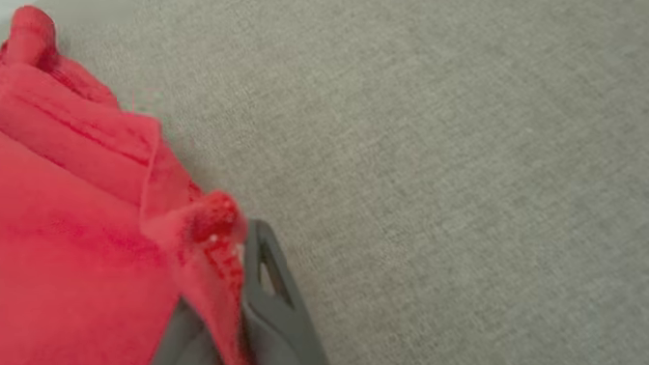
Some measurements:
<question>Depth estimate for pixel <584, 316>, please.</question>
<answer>That's 13.2 cm.</answer>
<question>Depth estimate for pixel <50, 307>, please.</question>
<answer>That's 12.9 cm.</answer>
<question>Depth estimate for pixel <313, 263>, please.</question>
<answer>That's 15.0 cm.</answer>
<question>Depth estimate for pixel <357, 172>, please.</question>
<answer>That's 16.7 cm.</answer>
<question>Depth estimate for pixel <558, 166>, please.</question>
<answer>That's 15.7 cm.</answer>
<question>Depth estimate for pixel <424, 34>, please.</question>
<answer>That's 20.1 cm.</answer>
